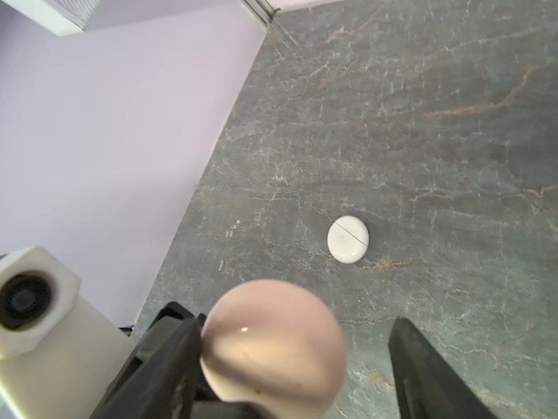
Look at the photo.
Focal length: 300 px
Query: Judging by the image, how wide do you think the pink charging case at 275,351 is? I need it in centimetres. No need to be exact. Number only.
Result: 5
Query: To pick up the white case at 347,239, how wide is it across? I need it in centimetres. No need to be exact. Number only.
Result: 5
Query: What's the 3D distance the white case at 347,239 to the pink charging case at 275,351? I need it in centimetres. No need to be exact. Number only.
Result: 26
